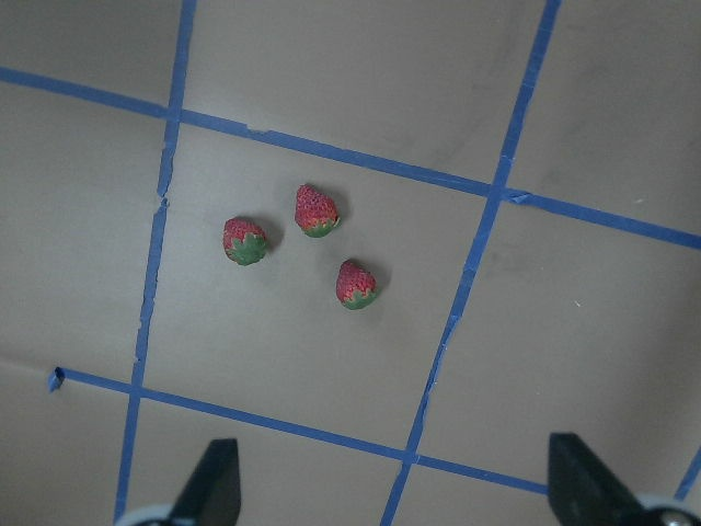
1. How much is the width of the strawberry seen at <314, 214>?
1.2 in
